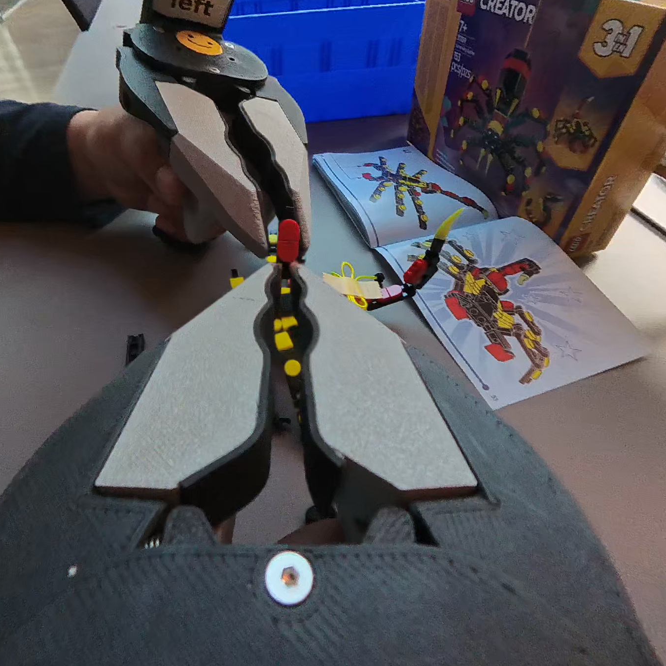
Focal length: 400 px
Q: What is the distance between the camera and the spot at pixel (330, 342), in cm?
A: 9.7
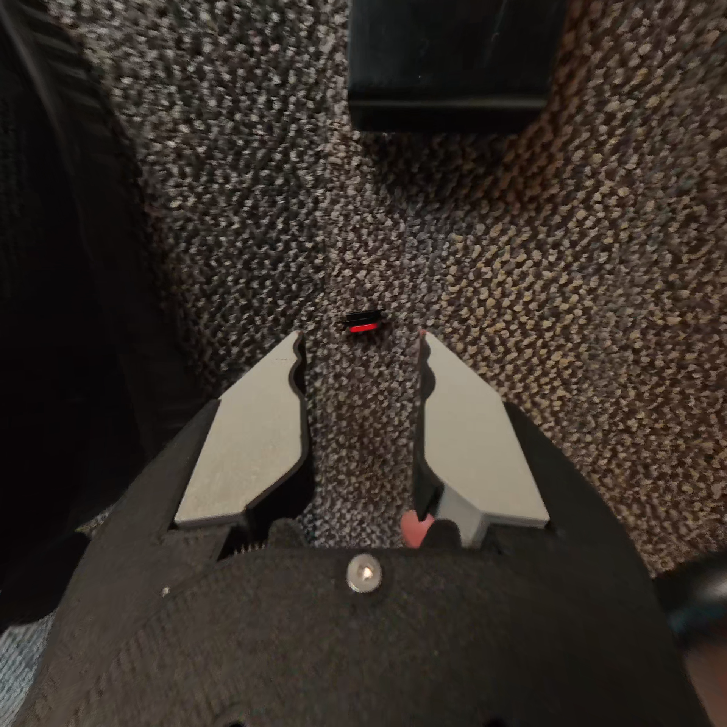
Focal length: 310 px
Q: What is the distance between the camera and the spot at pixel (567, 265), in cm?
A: 15.4
